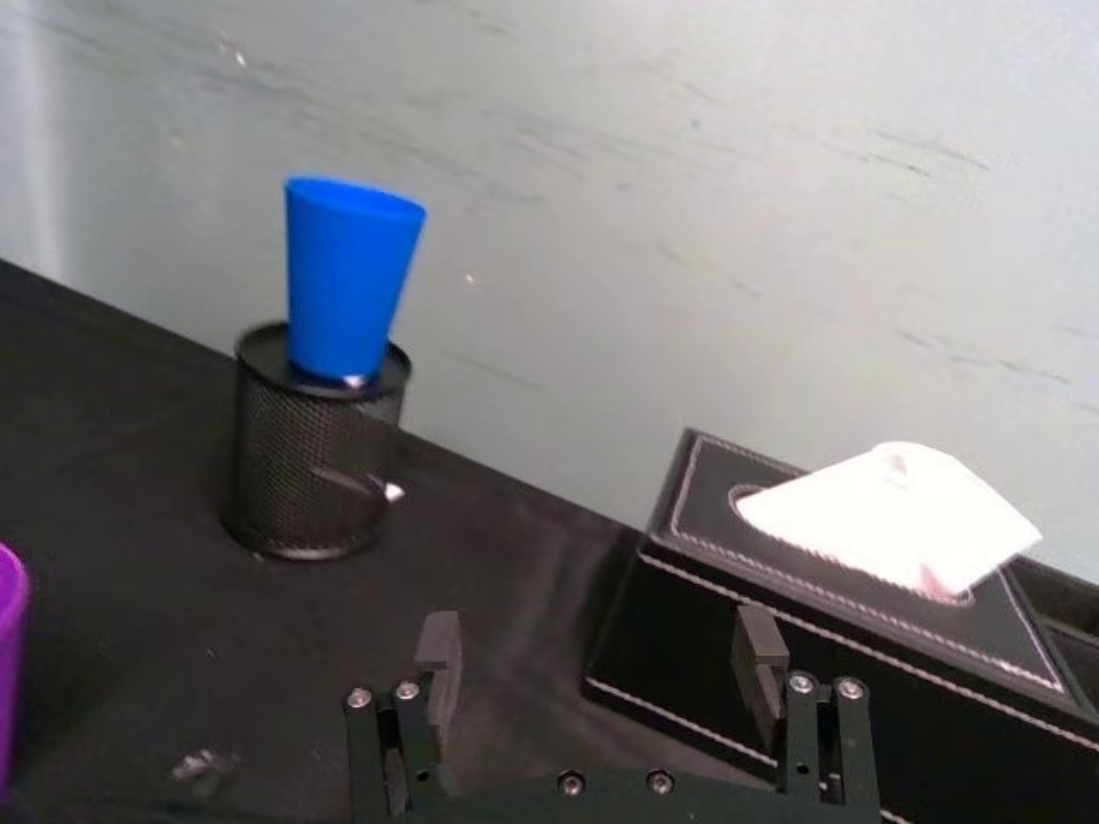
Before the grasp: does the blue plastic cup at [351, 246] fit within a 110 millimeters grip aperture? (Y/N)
Y
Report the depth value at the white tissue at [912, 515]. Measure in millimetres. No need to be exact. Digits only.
294
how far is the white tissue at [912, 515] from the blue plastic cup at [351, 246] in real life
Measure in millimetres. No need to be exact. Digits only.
269
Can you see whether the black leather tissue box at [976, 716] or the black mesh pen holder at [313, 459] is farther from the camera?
black mesh pen holder
